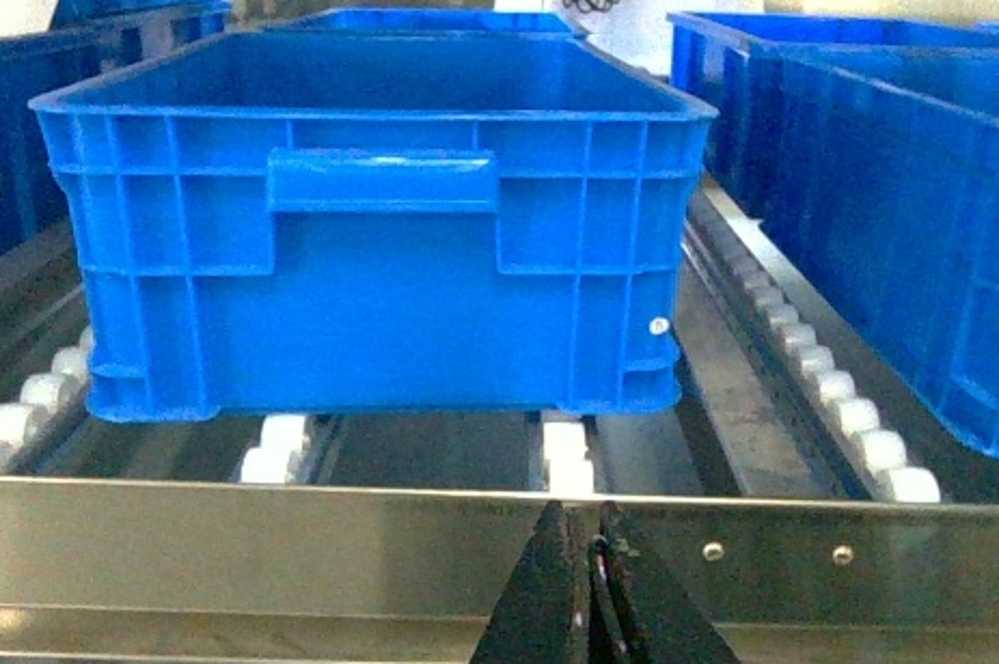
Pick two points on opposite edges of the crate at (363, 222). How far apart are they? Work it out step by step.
Physical size ≈ 29.3 cm
Edges: (74, 228), (683, 216)
Apparent size = sqrt((683 - 74)^2 + (228 - 216)^2) = 609 px
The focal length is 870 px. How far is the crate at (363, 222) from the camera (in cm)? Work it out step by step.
Depth = focal length * physical size / apparent size = 870 * 29.3 / 609 = 41.9 cm
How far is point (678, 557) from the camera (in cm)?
37.9
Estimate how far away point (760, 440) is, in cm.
41.4
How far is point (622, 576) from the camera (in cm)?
8.5
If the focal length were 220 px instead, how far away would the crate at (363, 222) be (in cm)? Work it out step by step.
Depth = focal length * physical size / apparent size = 220 * 29.3 / 609 = 10.6 cm
